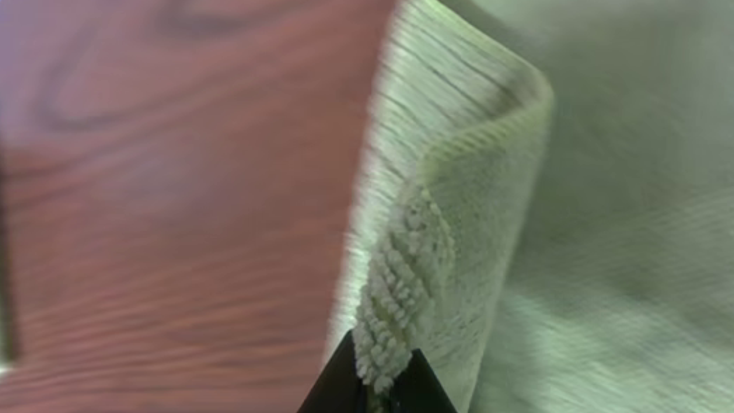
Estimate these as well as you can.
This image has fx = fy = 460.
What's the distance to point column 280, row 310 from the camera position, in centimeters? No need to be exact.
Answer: 17 centimeters
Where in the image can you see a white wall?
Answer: not in this picture
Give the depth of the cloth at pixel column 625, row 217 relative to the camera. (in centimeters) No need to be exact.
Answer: 12 centimeters
